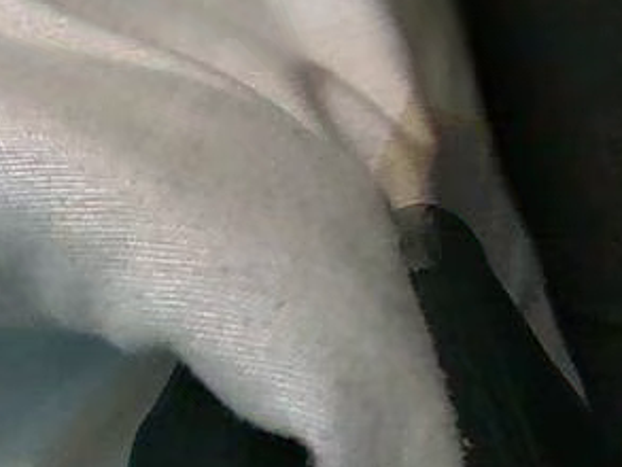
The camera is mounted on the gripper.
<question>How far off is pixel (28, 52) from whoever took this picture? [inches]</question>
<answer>Approximately 2.9 inches.</answer>
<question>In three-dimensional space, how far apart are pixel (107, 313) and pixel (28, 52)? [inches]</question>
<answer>Straight line: 1.0 inches.</answer>
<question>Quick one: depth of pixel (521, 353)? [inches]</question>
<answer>2.6 inches, roughly.</answer>
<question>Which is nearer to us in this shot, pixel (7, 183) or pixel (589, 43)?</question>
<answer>pixel (7, 183)</answer>
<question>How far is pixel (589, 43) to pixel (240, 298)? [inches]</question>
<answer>Just about 8.8 inches.</answer>
